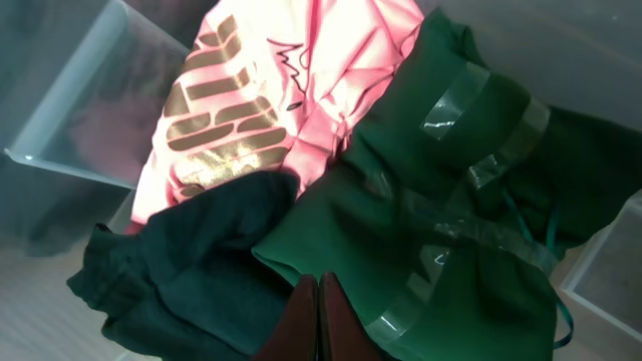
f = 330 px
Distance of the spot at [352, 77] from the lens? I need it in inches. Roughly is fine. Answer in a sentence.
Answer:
Measured from the camera, the spot at [352, 77] is 7 inches away.
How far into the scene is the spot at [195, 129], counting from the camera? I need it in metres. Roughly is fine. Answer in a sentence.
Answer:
The z-distance from the camera to the spot at [195, 129] is 0.18 metres.
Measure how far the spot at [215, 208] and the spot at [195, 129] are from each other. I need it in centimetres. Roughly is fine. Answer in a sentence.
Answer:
From the spot at [215, 208] to the spot at [195, 129] it is 5 centimetres.
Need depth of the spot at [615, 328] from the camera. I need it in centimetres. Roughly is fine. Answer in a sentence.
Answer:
Relative to the camera, the spot at [615, 328] sits at a depth of 20 centimetres.
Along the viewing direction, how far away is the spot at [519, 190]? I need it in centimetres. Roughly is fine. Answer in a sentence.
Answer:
The spot at [519, 190] is at a depth of 16 centimetres.
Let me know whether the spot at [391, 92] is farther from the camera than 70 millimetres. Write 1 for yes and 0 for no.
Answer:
1
